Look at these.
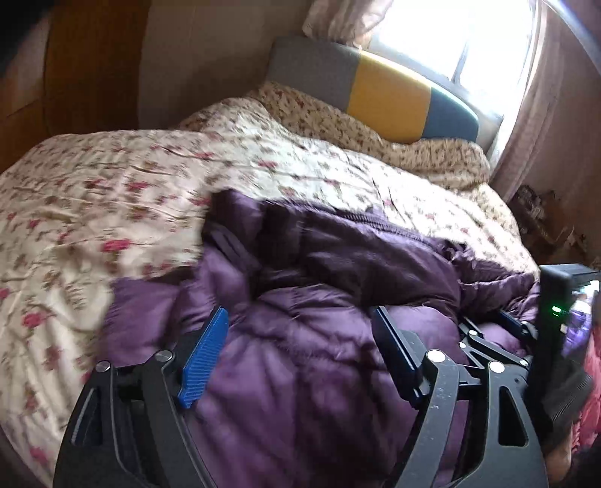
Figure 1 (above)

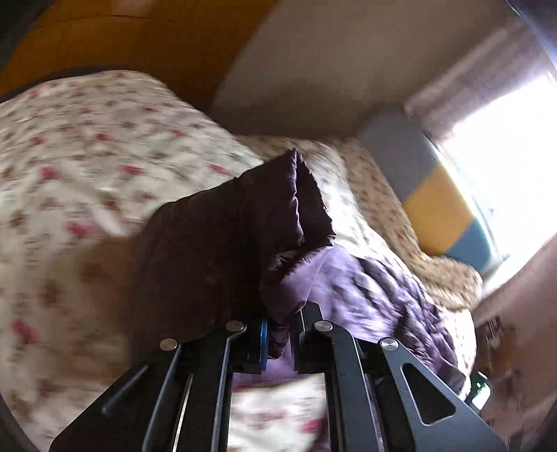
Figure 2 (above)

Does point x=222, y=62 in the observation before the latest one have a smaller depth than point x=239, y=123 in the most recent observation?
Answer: Yes
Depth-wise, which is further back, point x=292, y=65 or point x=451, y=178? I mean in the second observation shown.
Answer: Point x=292, y=65
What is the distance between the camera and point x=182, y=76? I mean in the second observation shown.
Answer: 89.6 centimeters
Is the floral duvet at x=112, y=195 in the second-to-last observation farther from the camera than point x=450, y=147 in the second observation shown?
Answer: No
